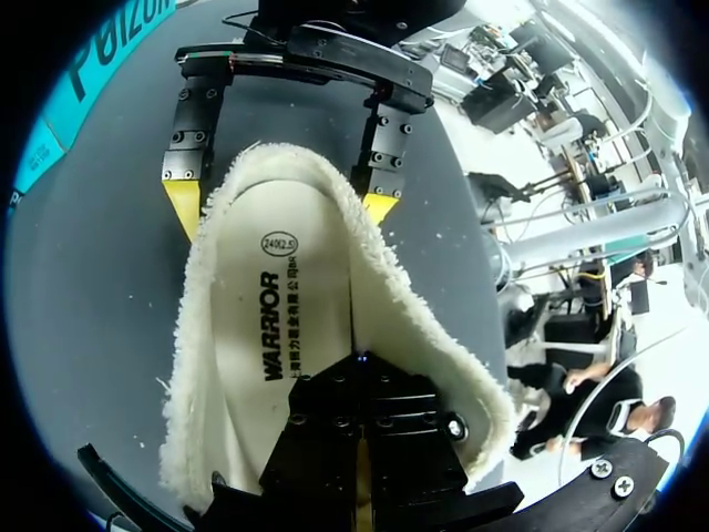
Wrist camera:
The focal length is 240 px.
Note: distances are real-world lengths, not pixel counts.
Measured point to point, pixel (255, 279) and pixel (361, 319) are 5.0 cm apart.
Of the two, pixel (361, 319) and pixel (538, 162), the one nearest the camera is pixel (361, 319).
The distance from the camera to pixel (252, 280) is 9.4 cm.
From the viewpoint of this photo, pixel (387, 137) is 10.9 cm away.
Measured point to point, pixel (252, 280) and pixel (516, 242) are 98.6 cm apart.
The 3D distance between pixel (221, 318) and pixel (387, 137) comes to 11.9 cm.
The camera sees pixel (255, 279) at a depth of 9.5 cm.
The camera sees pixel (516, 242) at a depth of 79.5 cm.
